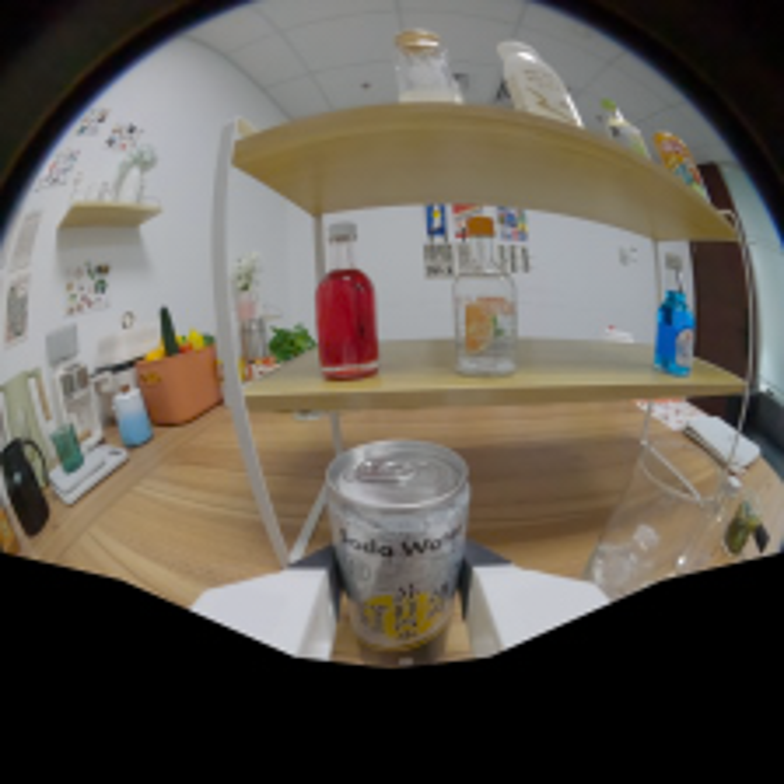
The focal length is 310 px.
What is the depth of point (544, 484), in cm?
31.5
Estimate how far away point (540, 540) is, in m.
0.23
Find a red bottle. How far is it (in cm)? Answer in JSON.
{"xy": [344, 299], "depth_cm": 17.0}
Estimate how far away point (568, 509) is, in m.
0.27
